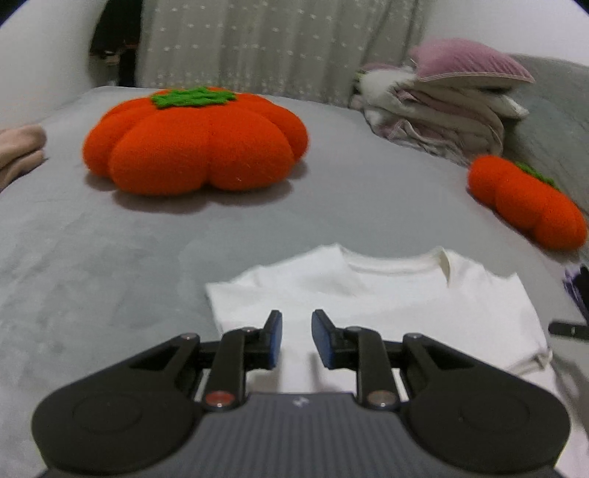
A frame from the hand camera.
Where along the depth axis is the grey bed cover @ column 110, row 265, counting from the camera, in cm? 21.7 cm
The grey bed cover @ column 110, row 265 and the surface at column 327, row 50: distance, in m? 2.254 m
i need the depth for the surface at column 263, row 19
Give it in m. 1.524 m
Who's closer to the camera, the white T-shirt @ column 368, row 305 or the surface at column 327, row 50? the white T-shirt @ column 368, row 305
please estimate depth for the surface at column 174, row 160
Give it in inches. 11.0 in
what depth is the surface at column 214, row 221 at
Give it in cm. 30.1 cm
